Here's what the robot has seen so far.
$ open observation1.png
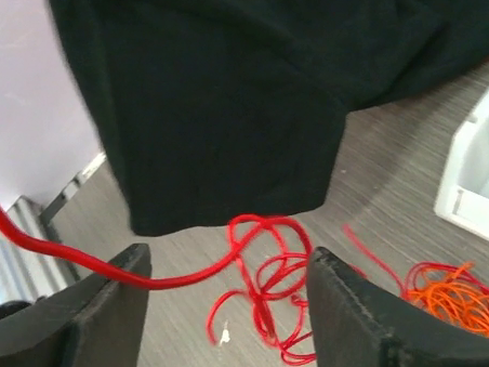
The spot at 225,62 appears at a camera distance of 268 millimetres.
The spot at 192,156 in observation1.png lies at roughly 295 millimetres from the camera.
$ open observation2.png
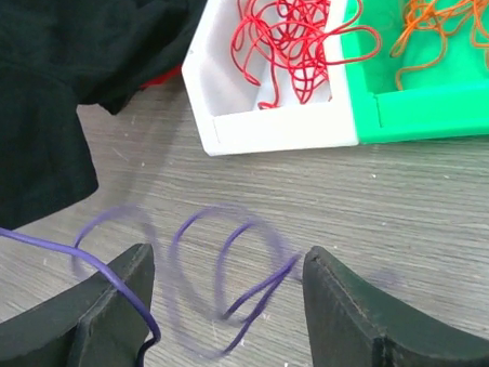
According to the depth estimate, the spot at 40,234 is 481 millimetres from the camera.
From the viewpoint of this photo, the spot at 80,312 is 89 millimetres away.
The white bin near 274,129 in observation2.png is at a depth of 321 millimetres.
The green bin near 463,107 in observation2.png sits 253 millimetres from the camera.
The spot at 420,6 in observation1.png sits 409 millimetres from the camera.
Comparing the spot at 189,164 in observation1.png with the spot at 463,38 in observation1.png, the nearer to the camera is the spot at 189,164 in observation1.png.
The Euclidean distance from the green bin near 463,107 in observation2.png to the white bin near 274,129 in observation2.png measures 119 millimetres.
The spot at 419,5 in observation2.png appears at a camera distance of 338 millimetres.
